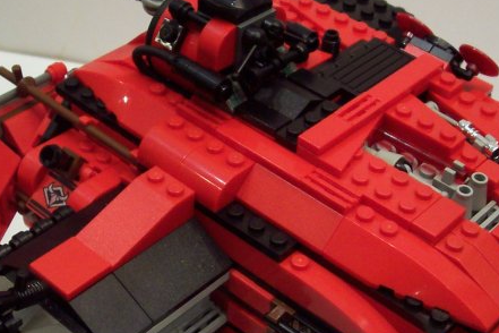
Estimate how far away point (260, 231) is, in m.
0.273
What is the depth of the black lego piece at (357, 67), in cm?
31.1
